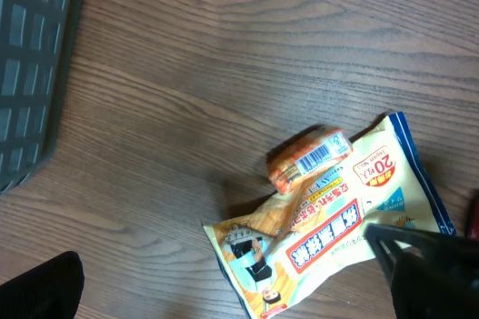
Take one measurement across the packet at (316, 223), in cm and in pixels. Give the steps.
True size ≈ 22.2 cm
Edge pixels: (221, 268), (425, 172)
Size in pixels = √((425 - 221)² + (268 - 172)²) = 225 px
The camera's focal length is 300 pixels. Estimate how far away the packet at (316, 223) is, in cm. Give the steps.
Distance from the camera = focal length × true size / size in pixels = 300 × 22.2 / 225 = 29.6 cm
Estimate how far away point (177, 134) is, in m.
0.309
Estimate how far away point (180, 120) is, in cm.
30.6
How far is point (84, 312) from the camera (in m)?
0.361
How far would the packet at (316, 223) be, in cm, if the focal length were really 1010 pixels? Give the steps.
Distance from the camera = focal length × true size / size in pixels = 1010 × 22.2 / 225 = 99.7 cm
